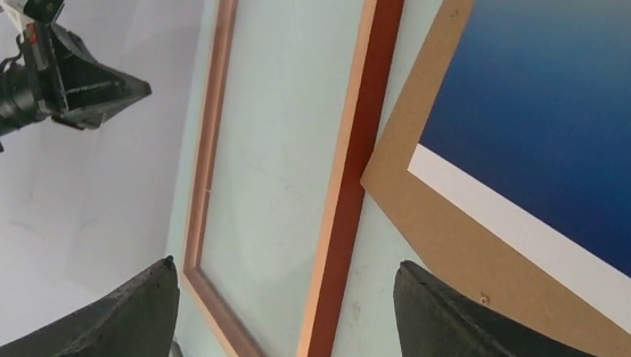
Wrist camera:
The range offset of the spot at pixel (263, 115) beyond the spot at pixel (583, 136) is 280 millimetres.
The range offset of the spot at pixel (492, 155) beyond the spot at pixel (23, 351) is 152 millimetres.
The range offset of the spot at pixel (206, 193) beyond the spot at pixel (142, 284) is 489 millimetres.
